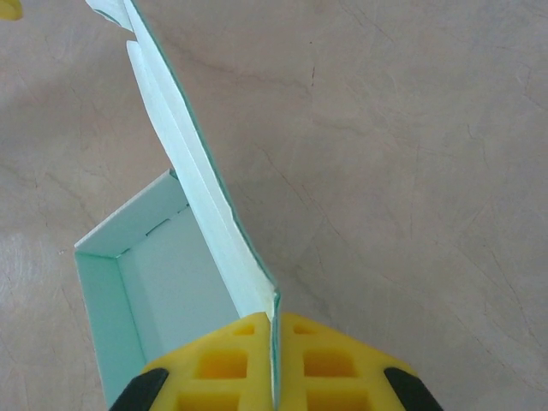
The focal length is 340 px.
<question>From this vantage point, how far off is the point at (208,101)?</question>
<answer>299 mm</answer>
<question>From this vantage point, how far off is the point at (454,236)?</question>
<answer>204 mm</answer>
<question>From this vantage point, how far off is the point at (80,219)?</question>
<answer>321 mm</answer>
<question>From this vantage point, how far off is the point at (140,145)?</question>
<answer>316 mm</answer>
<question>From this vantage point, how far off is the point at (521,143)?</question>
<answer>203 mm</answer>
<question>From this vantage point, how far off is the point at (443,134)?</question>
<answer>221 mm</answer>
